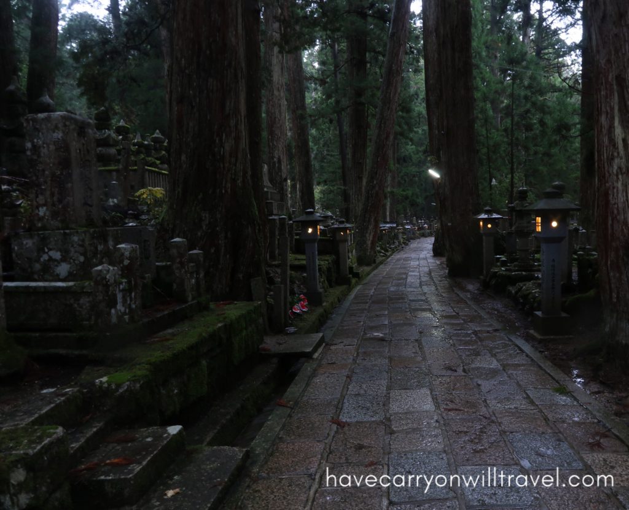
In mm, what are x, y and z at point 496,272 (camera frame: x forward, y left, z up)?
(9828, -3817, -373)

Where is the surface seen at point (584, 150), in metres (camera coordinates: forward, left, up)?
(10.59, -6.10, 2.36)

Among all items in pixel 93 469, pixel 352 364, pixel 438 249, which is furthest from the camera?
pixel 438 249

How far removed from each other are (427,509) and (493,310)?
636 centimetres

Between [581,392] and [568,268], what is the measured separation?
4.56 meters

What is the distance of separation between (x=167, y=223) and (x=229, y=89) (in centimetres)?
189

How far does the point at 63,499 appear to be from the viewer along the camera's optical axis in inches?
80.8

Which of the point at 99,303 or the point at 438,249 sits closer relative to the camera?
the point at 99,303

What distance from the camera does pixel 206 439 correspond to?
321 cm

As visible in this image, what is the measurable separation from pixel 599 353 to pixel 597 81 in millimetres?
2687

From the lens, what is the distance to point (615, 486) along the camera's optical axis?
2531 mm

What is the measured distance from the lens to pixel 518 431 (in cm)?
326

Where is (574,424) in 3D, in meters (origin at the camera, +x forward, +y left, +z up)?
(3.35, -1.85, -1.21)

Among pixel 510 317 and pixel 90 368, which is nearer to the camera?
pixel 90 368

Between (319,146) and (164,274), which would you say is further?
(319,146)

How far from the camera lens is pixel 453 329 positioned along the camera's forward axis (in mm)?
6738

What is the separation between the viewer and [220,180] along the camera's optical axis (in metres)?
5.96

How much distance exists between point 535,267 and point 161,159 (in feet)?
34.0

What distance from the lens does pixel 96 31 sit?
10781 millimetres

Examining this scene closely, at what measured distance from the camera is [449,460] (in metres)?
2.87

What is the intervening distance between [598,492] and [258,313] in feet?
11.1

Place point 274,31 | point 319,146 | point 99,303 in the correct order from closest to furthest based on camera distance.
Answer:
point 99,303 → point 274,31 → point 319,146

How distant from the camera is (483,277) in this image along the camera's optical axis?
415 inches
